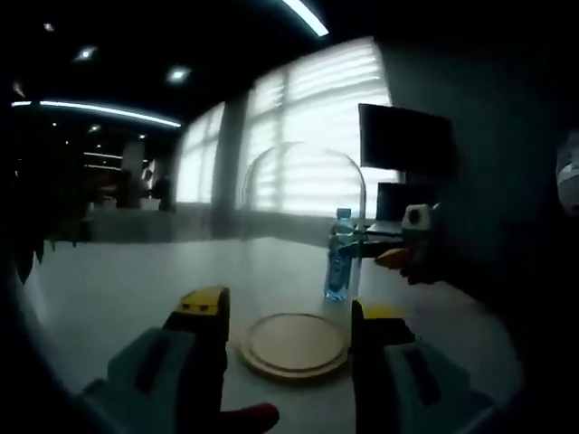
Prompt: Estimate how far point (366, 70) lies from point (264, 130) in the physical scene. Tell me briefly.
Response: 1.32 metres

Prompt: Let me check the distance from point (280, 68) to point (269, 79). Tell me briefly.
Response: Just about 0.23 metres.

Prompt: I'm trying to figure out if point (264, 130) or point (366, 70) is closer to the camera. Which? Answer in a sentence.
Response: Point (366, 70) is closer to the camera.

